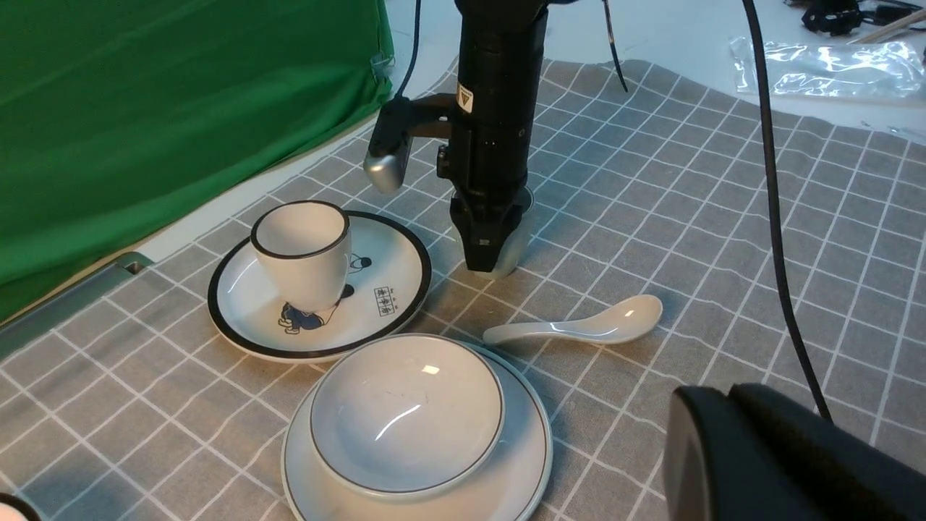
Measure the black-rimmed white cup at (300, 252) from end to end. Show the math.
Real span ≈ 9.3 cm
Opposite edges: (298, 201), (304, 312)
Span in pixels = √((304 − 298)² + (312 − 201)²) = 111 px
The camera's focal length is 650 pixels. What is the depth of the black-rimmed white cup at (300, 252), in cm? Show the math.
Depth = focal length × real span ÷ span in pixels = 650 × 9.3 ÷ 111 = 54.5 cm
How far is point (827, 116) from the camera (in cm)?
80.9
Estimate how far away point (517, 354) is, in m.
0.528
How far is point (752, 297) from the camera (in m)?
0.574
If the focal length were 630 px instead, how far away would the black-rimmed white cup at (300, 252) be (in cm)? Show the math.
Depth = focal length × real span ÷ span in pixels = 630 × 9.3 ÷ 111 = 52.8 cm
